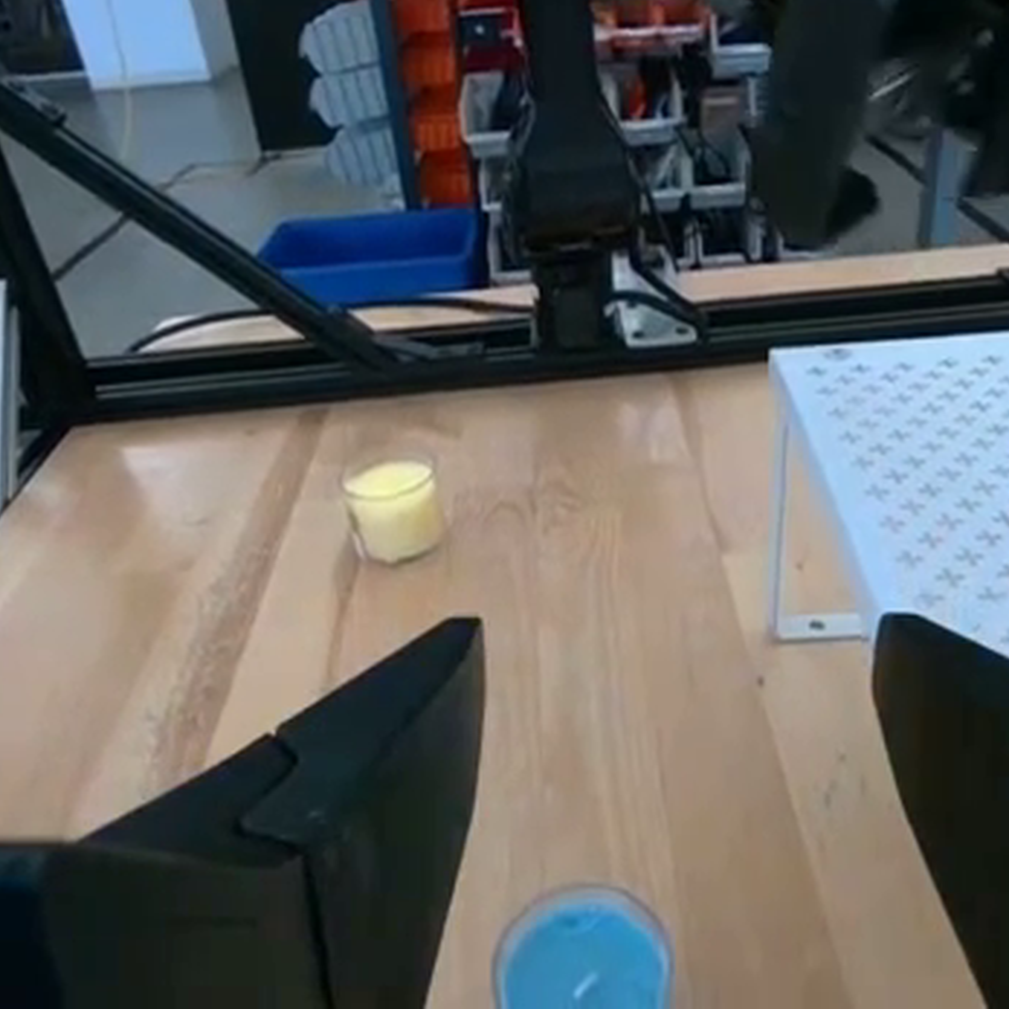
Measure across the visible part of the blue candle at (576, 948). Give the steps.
Actual size ≈ 4.8 cm
Opposite edges: (500, 948), (665, 948)
Apparent size = 665 - 500 = 165 px
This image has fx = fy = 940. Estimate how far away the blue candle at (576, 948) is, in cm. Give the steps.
Distance = focal length × actual size / apparent size = 940 × 4.8 / 165 = 27.3 cm
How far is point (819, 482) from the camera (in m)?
0.295
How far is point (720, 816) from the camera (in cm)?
34.9
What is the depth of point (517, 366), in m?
0.655
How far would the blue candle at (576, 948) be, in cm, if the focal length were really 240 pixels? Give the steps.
Distance = focal length × actual size / apparent size = 240 × 4.8 / 165 = 7.0 cm
